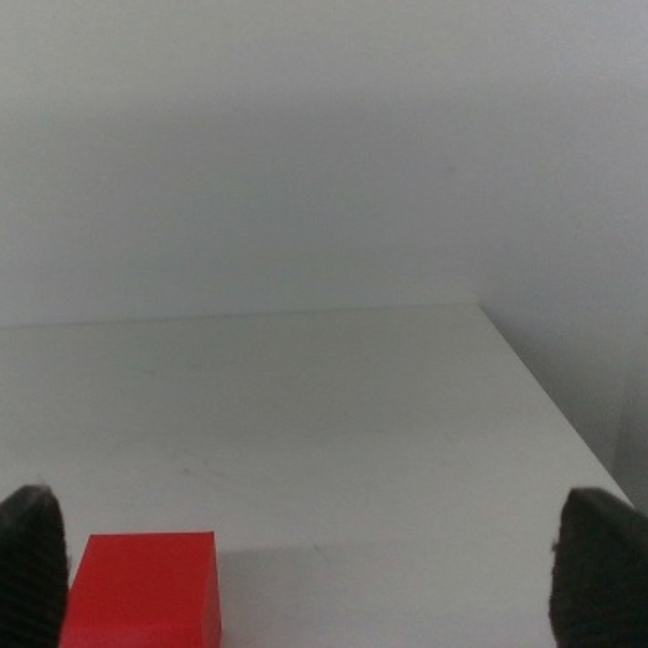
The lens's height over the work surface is 25.4 cm.
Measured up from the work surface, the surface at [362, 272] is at 3.3 cm.
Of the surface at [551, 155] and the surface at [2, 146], the surface at [551, 155] is lower.
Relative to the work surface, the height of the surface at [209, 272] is 4.1 cm.
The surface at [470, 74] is 18.5 cm above the work surface.
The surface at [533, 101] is 16.3 cm above the work surface.
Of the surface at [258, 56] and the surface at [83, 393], the surface at [83, 393] is lower.
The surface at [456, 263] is 3.6 cm above the work surface.
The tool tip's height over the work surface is 17.8 cm.
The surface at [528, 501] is 0.0 cm above the work surface.
